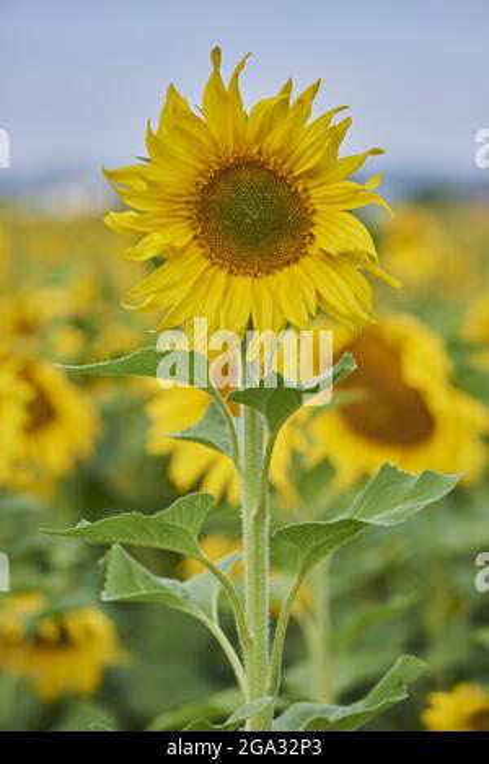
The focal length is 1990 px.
I'd like the distance from the camera to pixel (255,181). Use m. -> 1.41
Tell me the distance from the camera to the brown flower center near (251,217). Use m. -> 1.41
Camera-to-sunflower leaf near (365,513) range? Use m. -> 1.48
Need depth of pixel (388,505) from the camera. Use m. -> 1.46
